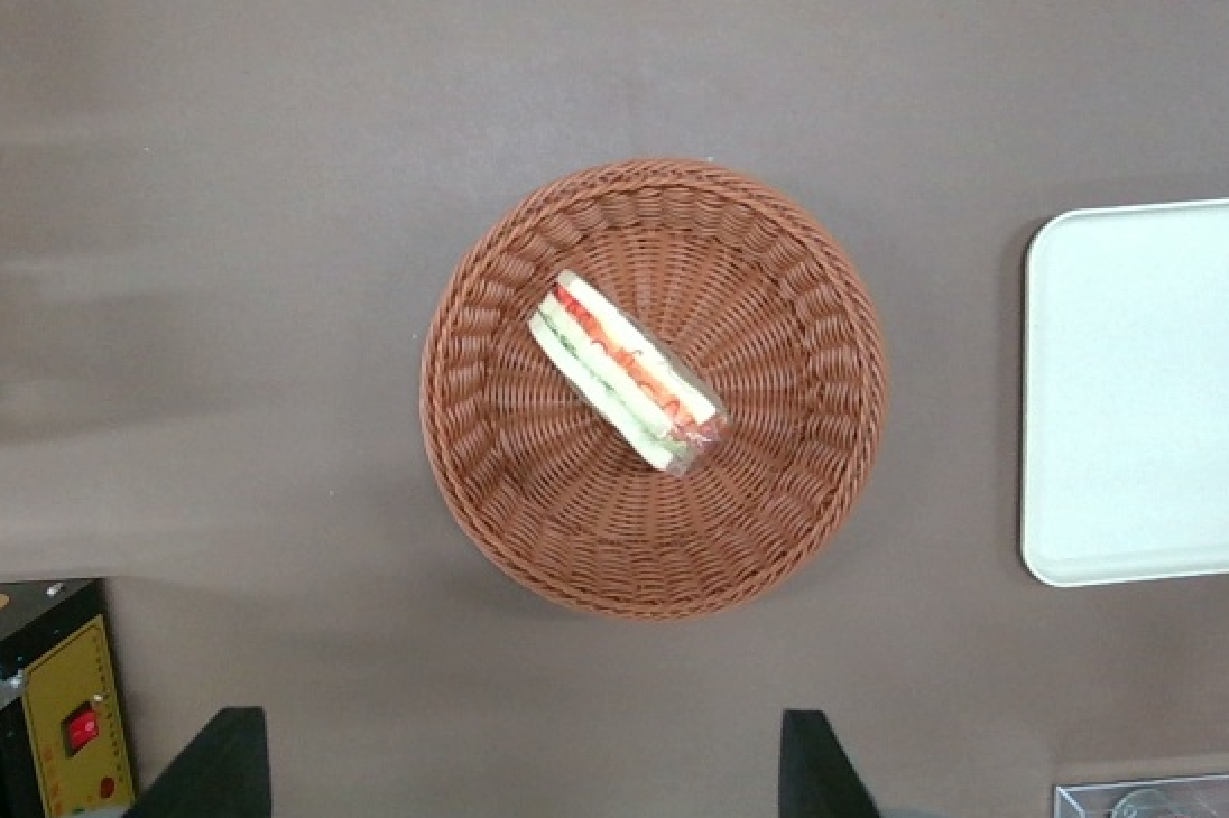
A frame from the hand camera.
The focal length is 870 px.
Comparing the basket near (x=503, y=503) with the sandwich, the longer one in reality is the basket.
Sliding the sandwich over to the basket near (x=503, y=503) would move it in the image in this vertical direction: down.
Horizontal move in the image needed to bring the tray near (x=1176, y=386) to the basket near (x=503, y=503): left.
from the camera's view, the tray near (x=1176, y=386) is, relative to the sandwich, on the right.
